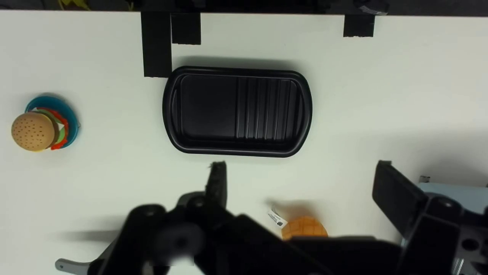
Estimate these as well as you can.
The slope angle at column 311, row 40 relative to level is 0°.
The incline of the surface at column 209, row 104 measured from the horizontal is 1°.
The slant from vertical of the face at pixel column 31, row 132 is 77°.
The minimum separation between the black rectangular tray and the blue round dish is 16.8 centimeters.
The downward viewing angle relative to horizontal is 73°.
